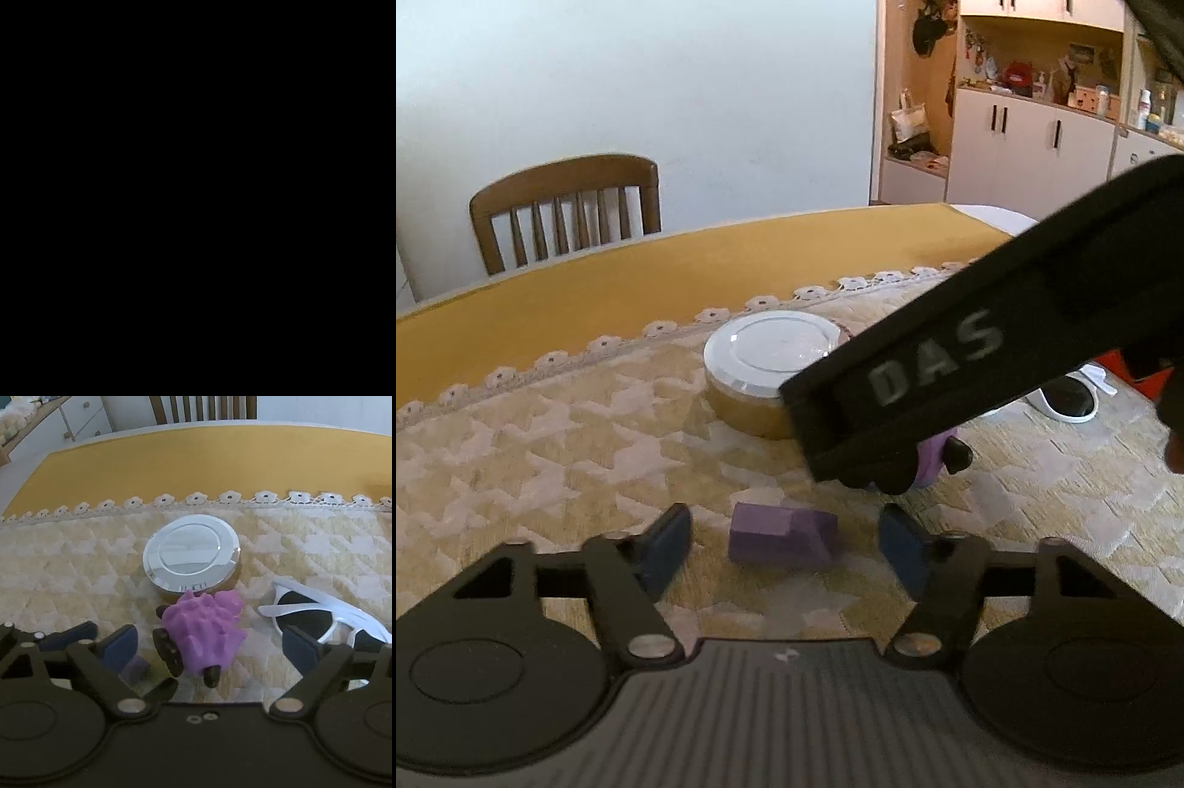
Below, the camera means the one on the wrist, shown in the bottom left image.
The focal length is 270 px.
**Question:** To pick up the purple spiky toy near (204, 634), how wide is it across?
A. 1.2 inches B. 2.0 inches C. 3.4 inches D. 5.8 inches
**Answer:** B

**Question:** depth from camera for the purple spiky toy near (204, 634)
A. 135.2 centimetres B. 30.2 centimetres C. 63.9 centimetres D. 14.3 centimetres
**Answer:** D

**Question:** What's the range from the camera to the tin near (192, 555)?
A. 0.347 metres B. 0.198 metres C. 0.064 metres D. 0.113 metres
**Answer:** B

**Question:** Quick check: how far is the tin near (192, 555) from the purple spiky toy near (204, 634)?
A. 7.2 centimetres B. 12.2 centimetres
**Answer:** A

